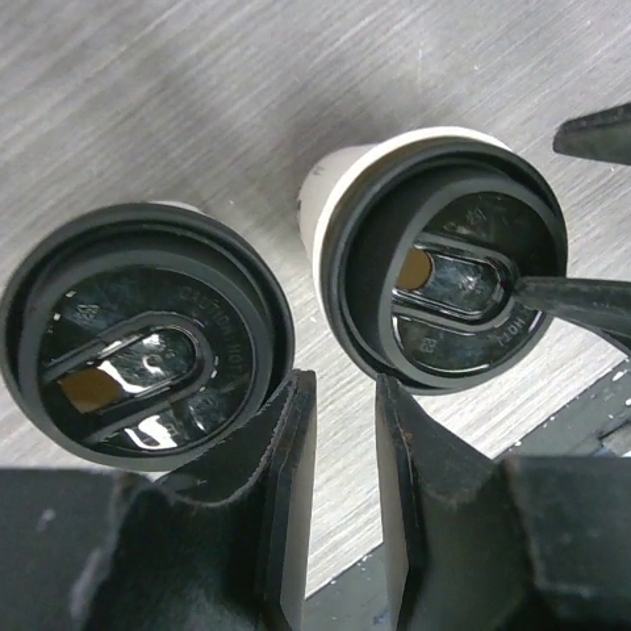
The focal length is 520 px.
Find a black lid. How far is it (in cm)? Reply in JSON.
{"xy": [146, 327], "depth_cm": 14.9}
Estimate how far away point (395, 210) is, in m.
0.153
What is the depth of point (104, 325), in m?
0.146
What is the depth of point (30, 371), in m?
0.140
